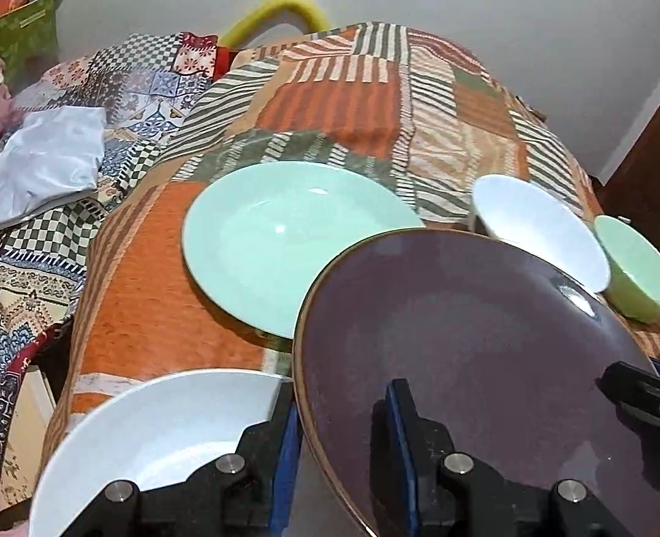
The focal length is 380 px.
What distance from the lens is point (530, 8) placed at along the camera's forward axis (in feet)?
4.005

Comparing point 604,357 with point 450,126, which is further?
point 450,126

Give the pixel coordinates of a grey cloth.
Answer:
(10, 171)

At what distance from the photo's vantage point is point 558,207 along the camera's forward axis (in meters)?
0.318

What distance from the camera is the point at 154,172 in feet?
1.244

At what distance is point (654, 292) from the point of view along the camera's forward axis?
32.1 cm

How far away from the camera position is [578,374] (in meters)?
0.152

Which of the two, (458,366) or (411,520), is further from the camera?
(458,366)

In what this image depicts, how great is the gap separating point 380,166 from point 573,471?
34.4cm

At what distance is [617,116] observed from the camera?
1.646 meters

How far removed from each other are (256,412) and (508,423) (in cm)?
11.9

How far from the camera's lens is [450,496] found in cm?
6.6

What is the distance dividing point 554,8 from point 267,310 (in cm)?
190.3

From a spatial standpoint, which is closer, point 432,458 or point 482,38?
point 432,458

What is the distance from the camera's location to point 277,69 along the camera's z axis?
558 mm

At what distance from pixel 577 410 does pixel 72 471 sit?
23.5cm

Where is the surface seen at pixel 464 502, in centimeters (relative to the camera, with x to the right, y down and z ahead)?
(2.7, 4.7, 6.2)

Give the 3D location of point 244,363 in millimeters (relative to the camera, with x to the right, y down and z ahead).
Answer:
(-47, 51, 197)
